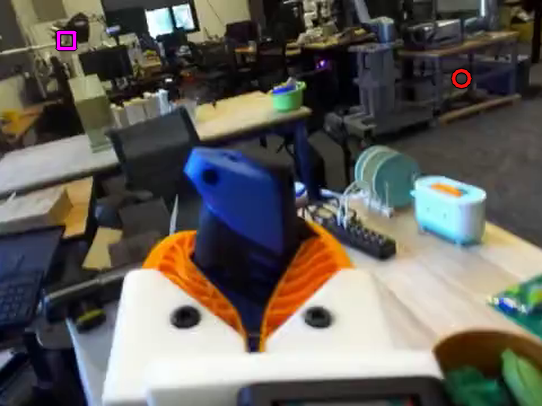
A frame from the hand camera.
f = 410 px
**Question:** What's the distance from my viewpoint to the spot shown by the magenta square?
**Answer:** Around 4.70 m.

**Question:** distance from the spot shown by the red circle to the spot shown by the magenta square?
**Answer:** They're about 4.50 m apart.

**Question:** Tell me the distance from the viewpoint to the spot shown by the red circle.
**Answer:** 4.59 m from the camera.

